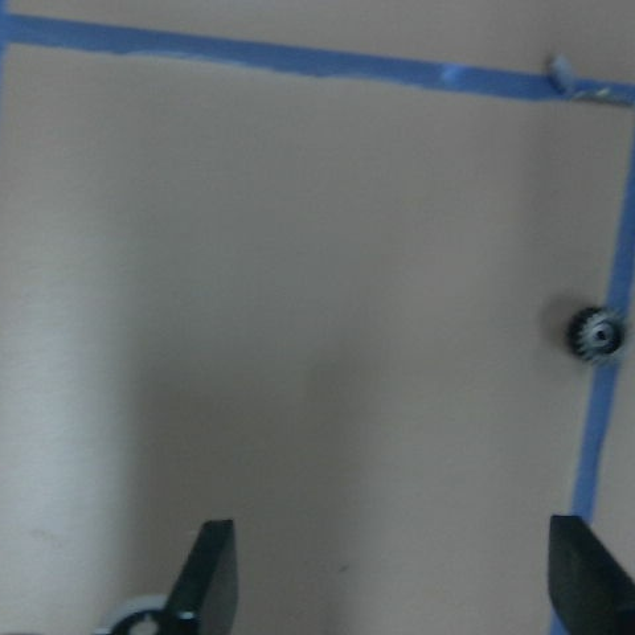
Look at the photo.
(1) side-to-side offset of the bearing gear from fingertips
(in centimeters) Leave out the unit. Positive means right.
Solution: +9
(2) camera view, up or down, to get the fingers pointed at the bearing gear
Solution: up
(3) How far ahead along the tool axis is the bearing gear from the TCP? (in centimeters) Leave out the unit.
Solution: 9
